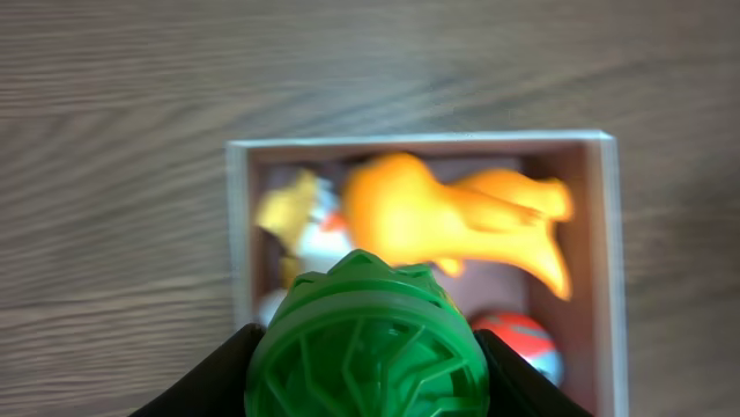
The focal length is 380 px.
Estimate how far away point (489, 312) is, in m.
0.28
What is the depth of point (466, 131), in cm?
28.1
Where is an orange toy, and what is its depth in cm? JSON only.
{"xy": [420, 220], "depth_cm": 20.4}
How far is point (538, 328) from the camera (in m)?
0.24
